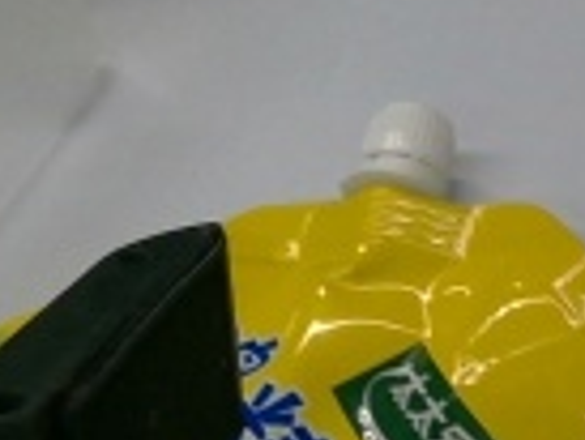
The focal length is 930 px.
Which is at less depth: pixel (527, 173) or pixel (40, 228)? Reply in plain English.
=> That would be pixel (527, 173).
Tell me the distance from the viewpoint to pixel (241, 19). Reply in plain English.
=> Estimated at 30.0 centimetres.
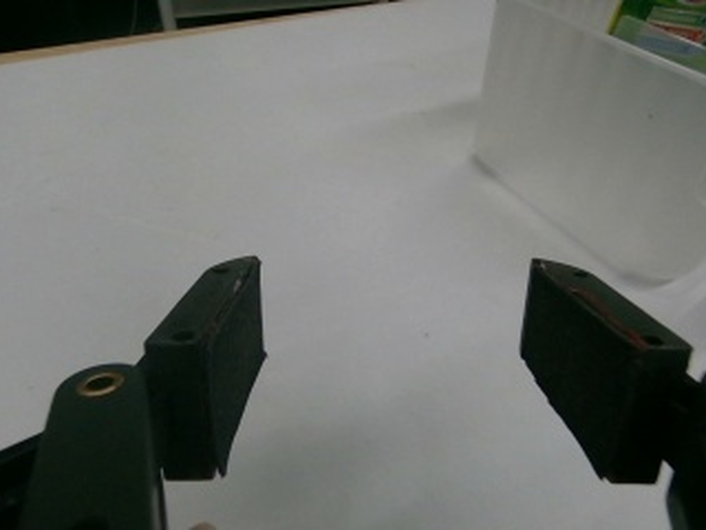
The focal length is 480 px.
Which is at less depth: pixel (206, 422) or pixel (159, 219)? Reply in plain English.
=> That would be pixel (206, 422).
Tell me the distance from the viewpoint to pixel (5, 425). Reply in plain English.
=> Estimated at 15.6 centimetres.
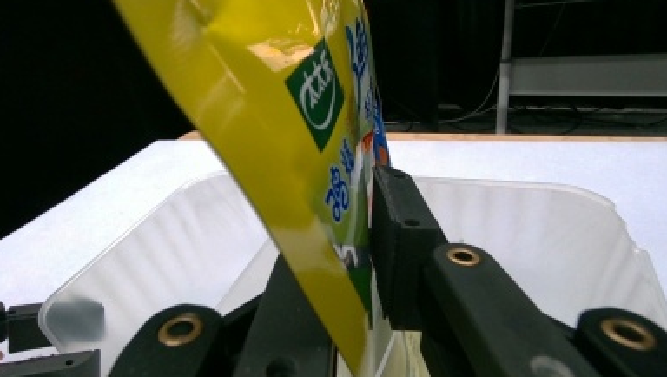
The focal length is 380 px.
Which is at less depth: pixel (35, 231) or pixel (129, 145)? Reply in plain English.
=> That would be pixel (35, 231).
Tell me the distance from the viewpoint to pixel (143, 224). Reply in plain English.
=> Estimated at 21.7 centimetres.
